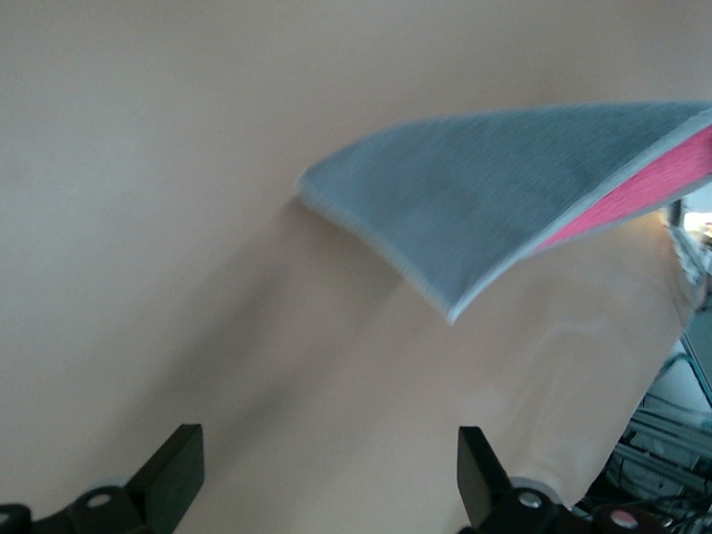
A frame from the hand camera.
depth of the point at (129, 516) = 98 millimeters
the point at (293, 287) camera depth = 483 millimeters
depth to the towel at (501, 188) = 276 millimeters
